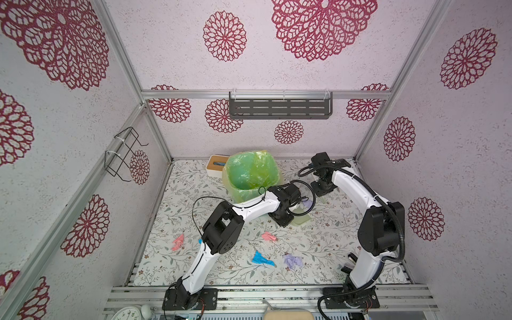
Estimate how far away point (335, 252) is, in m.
0.876
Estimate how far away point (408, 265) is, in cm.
88.7
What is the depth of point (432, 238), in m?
0.768
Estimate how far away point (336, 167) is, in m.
0.646
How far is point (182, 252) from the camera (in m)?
0.874
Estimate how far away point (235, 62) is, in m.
0.845
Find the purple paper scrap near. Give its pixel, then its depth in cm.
(291, 260), 83.7 cm
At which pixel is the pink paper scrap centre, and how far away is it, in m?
(267, 236), 0.906 m
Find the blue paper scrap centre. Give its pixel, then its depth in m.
(258, 257), 0.861 m
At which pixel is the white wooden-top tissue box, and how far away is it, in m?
(215, 164), 1.140 m
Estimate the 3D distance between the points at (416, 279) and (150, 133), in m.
1.442
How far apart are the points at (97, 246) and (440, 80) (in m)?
1.378
